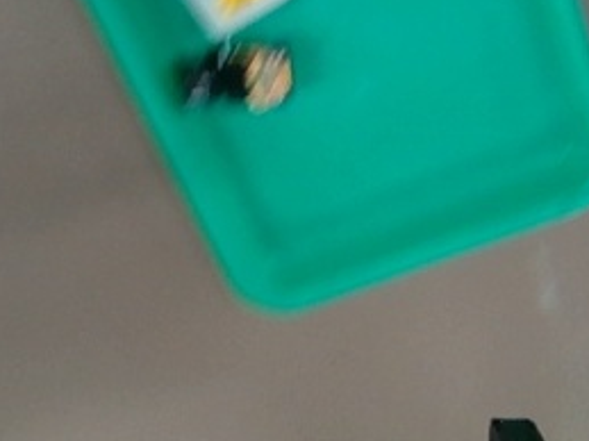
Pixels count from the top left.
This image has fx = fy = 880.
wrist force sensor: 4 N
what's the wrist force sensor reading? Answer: the wrist force sensor reads 4 N.
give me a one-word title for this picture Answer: tray
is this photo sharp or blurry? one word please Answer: blurry
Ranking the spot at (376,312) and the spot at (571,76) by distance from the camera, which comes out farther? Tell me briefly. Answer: That's the spot at (376,312).
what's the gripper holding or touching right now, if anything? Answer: nothing that can be seen
